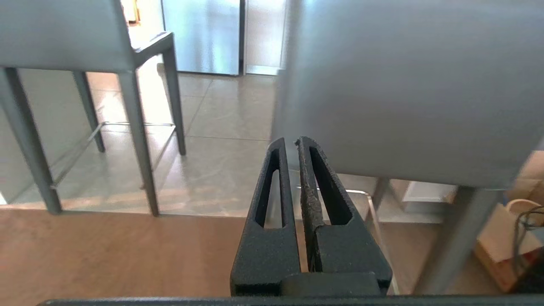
From the viewpoint of this photo, pixel (353, 78) is 345 millimeters away.
From the viewpoint of this photo, pixel (125, 251) is 863 millimeters away.
From the viewpoint of this photo, pixel (43, 33) is 653 millimeters away.
From the viewpoint of this photo, pixel (437, 101) is 357 millimeters away.
From the viewpoint of this photo, pixel (228, 14) is 2196 millimeters away.
From the viewpoint of this photo, pixel (111, 53) is 688 millimeters away.
The depth of pixel (92, 257) is 835 millimeters.
The distance of pixel (111, 53) from pixel (437, 101) is about 733 millimeters.
